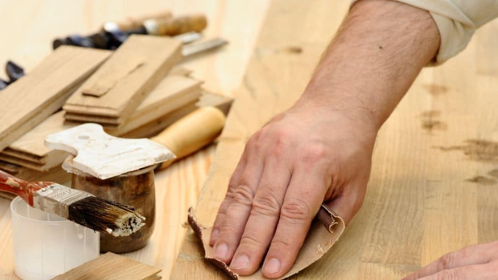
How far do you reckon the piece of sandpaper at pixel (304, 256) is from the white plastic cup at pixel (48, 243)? 20.7 cm.
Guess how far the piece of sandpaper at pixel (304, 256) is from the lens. 95.3 cm.
